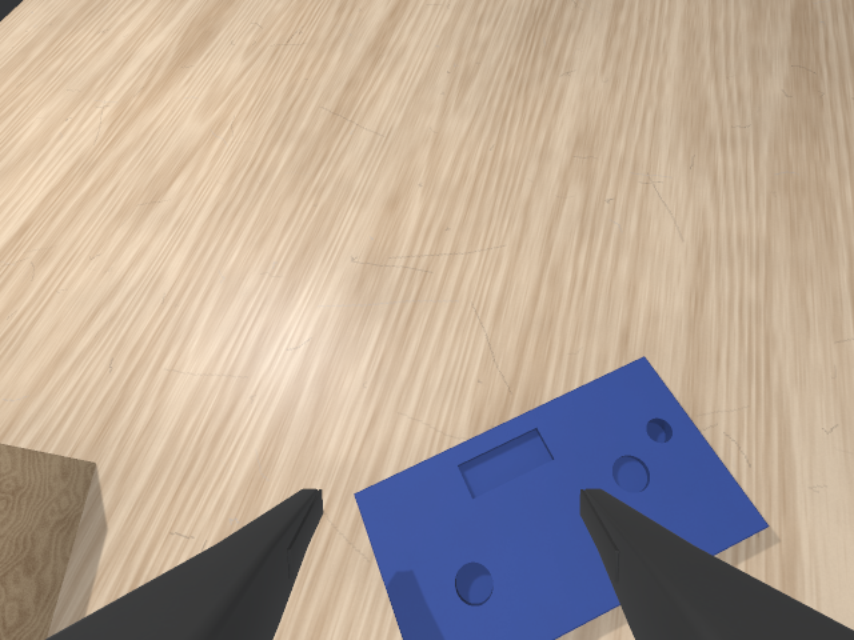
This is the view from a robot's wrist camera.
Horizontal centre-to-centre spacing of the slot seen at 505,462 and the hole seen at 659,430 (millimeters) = 60 mm
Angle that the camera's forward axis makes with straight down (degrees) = 27 deg
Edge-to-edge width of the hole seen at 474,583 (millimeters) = 13 mm
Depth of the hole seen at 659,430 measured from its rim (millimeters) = 7 mm
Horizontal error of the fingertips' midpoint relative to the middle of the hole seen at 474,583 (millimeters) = 25 mm
